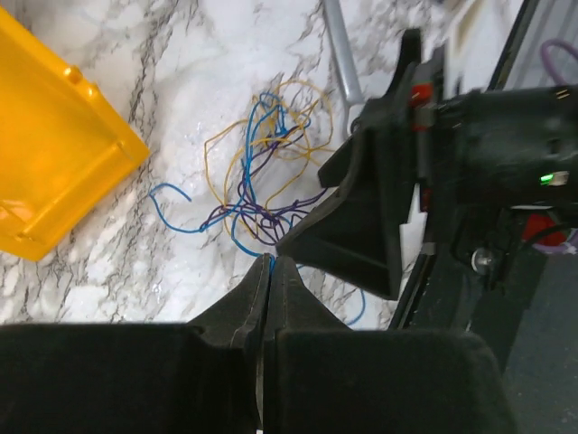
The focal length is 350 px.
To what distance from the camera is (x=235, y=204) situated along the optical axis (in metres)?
0.323

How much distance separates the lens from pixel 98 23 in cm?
30.7

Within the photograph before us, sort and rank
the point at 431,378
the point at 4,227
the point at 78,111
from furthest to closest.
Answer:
the point at 78,111 > the point at 4,227 > the point at 431,378

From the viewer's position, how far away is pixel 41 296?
28.3 cm

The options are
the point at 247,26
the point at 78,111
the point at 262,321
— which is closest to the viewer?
the point at 262,321

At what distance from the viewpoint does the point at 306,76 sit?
0.348m

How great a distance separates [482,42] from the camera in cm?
39.9

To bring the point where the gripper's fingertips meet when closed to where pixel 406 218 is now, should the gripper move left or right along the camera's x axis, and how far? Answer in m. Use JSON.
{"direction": "right", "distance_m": 0.056}

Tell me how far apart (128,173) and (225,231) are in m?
0.093

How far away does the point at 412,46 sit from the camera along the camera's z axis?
20.3 cm

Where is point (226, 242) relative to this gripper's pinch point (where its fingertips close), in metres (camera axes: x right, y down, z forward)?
(-0.052, 0.001, 0.170)

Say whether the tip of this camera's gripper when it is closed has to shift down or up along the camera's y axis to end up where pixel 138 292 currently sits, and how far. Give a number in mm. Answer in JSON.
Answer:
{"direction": "down", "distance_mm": 42}

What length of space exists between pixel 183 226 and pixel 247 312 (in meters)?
0.241

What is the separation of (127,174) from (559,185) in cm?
27.8

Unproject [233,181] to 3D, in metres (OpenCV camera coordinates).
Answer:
(-0.053, -0.037, 0.324)

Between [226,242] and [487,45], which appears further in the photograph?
[487,45]

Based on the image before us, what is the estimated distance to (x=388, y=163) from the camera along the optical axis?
5.31 inches

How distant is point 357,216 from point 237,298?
9.4cm

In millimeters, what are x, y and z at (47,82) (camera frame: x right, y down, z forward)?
(-197, -111, 282)

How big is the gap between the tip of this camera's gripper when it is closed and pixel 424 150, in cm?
7.9

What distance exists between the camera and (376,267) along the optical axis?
187 mm

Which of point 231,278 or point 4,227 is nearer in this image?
point 4,227

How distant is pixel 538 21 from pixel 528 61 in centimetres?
5.4

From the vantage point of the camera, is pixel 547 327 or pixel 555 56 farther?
pixel 555 56

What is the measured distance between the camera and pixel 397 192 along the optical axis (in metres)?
0.142

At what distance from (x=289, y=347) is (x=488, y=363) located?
0.059ft

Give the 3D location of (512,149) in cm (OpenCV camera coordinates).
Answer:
(9.6, -3.1, 15.2)
